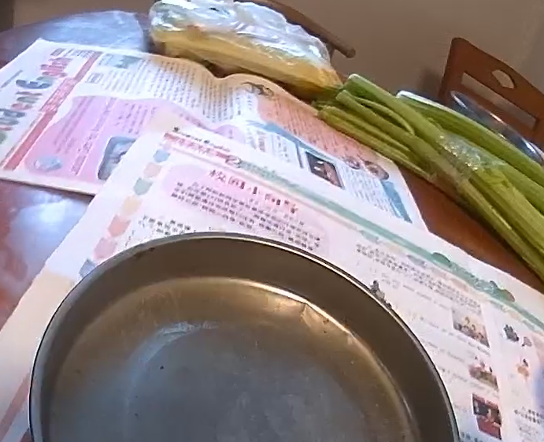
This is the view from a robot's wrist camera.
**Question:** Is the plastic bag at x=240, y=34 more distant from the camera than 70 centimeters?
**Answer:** Nope.

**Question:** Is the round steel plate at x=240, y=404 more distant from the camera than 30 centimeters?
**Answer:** Nope.

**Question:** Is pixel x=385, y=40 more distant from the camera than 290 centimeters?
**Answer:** Nope.

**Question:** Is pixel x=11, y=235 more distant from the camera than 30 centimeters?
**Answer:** Nope.

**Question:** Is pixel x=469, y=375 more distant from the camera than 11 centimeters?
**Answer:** Yep.

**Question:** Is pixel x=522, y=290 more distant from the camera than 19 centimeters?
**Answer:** Yep.

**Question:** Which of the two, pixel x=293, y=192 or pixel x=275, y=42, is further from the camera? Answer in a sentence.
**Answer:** Given pixel x=293, y=192 and pixel x=275, y=42, the farther one from the lens is pixel x=275, y=42.

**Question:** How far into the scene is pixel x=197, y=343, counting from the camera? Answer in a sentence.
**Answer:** The depth at pixel x=197, y=343 is 16 centimeters.

